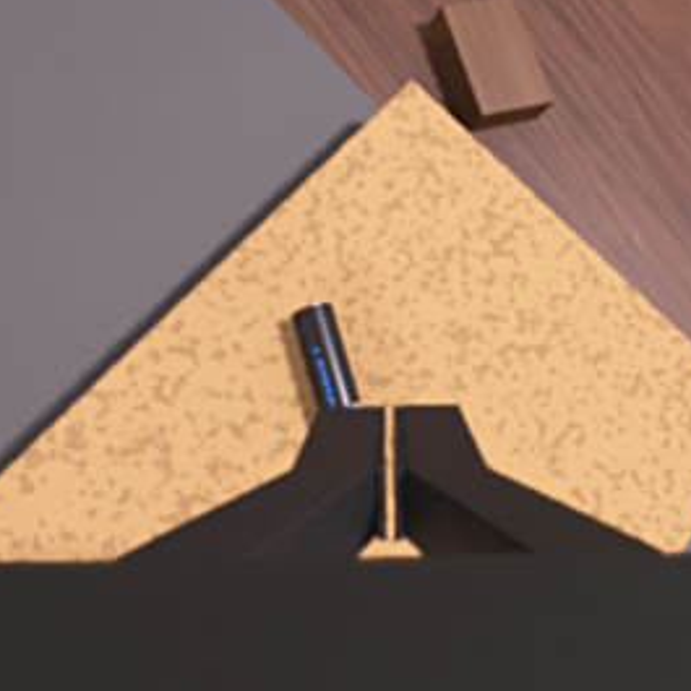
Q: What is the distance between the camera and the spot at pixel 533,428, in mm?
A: 288 mm
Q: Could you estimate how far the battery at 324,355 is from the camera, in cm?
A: 26.8 cm
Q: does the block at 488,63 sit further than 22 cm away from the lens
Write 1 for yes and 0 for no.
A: 1
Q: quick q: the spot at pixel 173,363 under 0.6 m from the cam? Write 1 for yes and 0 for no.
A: 1
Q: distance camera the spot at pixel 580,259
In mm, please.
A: 304 mm
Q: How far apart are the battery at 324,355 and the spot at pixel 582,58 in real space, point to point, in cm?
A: 15.5 cm
